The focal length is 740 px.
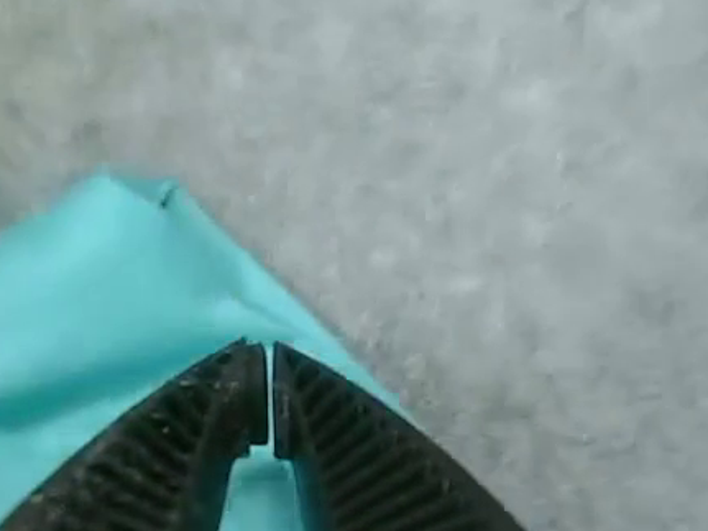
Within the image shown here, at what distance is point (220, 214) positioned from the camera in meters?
0.180

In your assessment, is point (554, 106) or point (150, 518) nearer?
point (150, 518)

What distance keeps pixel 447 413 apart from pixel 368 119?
0.253 feet

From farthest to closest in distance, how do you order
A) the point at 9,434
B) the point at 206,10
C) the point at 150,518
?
the point at 206,10 > the point at 9,434 > the point at 150,518

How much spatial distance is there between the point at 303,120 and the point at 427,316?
59mm

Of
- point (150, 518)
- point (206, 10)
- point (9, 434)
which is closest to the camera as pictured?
point (150, 518)

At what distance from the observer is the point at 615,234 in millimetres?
204

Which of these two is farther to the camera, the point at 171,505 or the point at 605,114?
the point at 605,114

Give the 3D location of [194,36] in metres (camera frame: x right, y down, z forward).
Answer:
(-0.039, -0.056, 0.181)

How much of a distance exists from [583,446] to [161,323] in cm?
11.3

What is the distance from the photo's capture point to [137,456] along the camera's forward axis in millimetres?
100

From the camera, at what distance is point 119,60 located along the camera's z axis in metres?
0.176

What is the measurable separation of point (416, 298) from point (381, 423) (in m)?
0.081

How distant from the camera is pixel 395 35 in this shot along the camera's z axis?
0.193 metres

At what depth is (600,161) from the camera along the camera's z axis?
20.4cm

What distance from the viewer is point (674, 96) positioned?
21.0 cm

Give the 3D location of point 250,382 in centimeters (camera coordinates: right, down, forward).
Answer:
(-1.8, 2.0, 12.5)

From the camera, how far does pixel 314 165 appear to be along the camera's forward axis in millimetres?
186

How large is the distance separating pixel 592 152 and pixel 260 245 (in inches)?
3.64

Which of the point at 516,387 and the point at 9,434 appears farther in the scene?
the point at 516,387

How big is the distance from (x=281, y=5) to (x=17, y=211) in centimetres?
8.1

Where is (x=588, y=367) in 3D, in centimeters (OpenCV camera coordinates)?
(6.1, 2.7, 20.0)

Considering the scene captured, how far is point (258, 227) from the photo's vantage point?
182 mm
